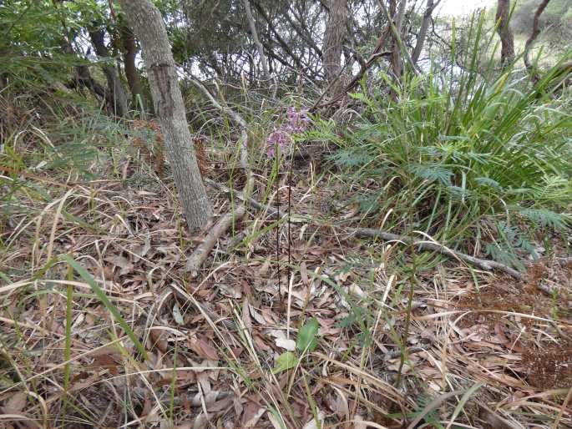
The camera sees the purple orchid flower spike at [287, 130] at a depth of 103.8 cm.
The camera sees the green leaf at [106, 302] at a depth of 68.5 cm.
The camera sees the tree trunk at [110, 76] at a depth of 273.2 cm.
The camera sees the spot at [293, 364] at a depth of 92.1 cm.
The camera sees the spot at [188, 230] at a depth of 134.5 cm.
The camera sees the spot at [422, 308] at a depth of 111.7 cm.
